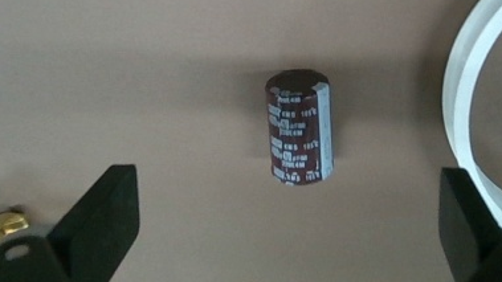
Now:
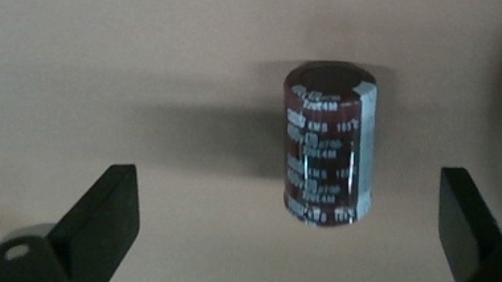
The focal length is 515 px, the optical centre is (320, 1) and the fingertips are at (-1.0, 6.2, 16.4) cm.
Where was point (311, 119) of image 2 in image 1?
[284, 109]
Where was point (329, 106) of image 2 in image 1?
[295, 99]
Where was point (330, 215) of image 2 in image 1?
[302, 176]
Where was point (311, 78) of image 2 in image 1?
[283, 82]
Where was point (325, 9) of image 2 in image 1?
[291, 33]
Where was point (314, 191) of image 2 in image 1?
[290, 159]
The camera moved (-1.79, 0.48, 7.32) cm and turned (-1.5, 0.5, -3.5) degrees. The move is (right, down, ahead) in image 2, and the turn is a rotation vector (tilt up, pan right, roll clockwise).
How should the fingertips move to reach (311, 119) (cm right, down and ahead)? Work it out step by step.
Match in image 1: (284, 109)
Lens distortion: small
Corrected for the turn = (284, 109) rotated by (1.5, -0.5, 3.5) degrees = (274, 93)
Disparity in x = 274 - 311 = -37 px
Pixels from centre = 274 - 320 = -46 px
Depth = (focal length * move right - pixels from centre * move ahead) / disparity = (515 * (-1.79) - (-46) * 7.32) / (-37) = (-921.85 - (-336.72)) / (-37) = -585.13 / (-37) = 15.8 cm
Right of the camera = (x - centre x) * depth / focal length = (311 - 320) * 15.8 / 515 = -0.3 cm
Down from the camera = (y - centre y) * depth / focal length = (119 - 1) * 15.8 / 515 = 3.6 cm
Offset = (right, down, depth) - fingertips = (-0.3, 3.6, 15.8) - (-1.0, 6.2, 16.4) = (0.7, -2.6, -0.6) cm
Between the fingers? no
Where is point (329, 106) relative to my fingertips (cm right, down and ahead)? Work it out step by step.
Match in image 1: (295, 99)
Lens distortion: small
Corrected for the turn = (295, 99) rotated by (1.5, -0.5, 3.5) degrees = (285, 83)
Disparity in x = 285 - 329 = -44 px
Pixels from centre = 285 - 320 = -35 px
Depth = (focal length * move right - pixels from centre * move ahead) / disparity = (515 * (-1.79) - (-35) * 7.32) / (-44) = (-921.85 - (-256.2)) / (-44) = -665.65 / (-44) = 15.1 cm
Right of the camera = (x - centre x) * depth / focal length = (329 - 320) * 15.1 / 515 = 0.3 cm
Down from the camera = (y - centre y) * depth / focal length = (106 - 1) * 15.1 / 515 = 3.1 cm
Offset = (right, down, depth) - fingertips = (0.3, 3.1, 15.1) - (-1.0, 6.2, 16.4) = (1.3, -3.1, -1.3) cm
Between the fingers? no
